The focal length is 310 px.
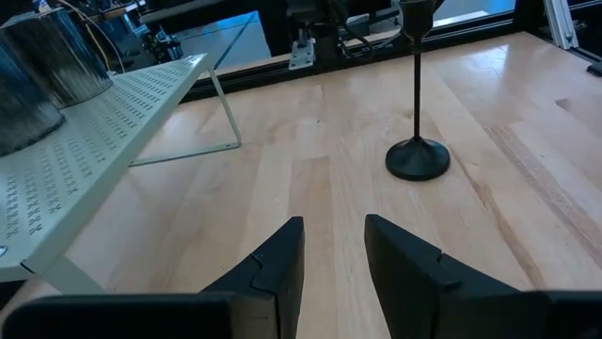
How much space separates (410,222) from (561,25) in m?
0.454

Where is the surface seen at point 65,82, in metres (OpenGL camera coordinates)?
(-0.258, 0.098, -0.326)

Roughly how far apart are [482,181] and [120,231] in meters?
0.412

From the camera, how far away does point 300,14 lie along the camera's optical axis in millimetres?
554

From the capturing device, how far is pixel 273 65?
2.164 feet

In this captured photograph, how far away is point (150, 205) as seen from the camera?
39.6 centimetres

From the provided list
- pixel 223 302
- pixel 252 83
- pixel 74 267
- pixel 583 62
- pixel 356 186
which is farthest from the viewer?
pixel 252 83

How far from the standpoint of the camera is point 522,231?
25.1cm

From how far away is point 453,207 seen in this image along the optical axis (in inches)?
11.22

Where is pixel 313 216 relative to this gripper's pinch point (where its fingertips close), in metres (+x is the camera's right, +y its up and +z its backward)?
(0.001, -0.026, -0.208)

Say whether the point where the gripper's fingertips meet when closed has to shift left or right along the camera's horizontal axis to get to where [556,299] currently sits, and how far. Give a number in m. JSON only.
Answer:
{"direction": "right", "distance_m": 0.019}

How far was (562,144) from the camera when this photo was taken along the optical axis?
31.5 centimetres

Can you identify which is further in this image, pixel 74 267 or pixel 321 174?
pixel 321 174

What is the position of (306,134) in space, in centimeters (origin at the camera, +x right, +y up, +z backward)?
(0.4, 5.7, -44.6)

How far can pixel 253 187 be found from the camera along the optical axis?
377 millimetres

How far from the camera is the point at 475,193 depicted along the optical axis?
292mm

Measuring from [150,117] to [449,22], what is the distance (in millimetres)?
621

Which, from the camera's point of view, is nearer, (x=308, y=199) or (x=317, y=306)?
(x=317, y=306)

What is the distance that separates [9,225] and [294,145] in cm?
30.7

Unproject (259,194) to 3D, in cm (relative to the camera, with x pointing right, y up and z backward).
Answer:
(-5.3, -2.6, -36.4)

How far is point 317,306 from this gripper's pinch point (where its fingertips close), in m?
0.158

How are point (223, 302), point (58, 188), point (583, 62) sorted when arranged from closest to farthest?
point (223, 302)
point (58, 188)
point (583, 62)

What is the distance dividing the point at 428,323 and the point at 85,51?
0.424 m

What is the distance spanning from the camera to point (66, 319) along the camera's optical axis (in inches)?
1.42

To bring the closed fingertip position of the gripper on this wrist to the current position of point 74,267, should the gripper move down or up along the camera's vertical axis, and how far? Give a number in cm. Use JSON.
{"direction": "down", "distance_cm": 3.5}

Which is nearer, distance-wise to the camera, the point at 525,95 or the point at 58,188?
the point at 58,188

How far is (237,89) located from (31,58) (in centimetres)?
36.8
